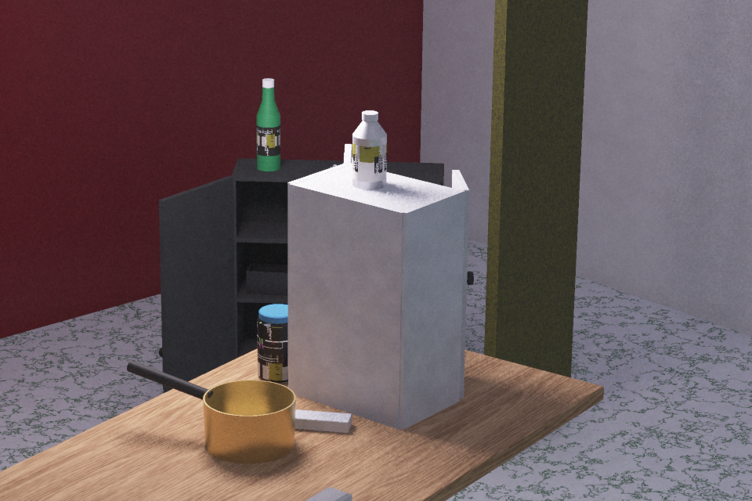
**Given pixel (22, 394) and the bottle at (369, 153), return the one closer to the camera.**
the bottle at (369, 153)

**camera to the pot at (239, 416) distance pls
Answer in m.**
3.76 m

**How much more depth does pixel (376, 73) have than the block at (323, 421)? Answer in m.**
3.32 m

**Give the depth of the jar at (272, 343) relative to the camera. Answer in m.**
4.12 m

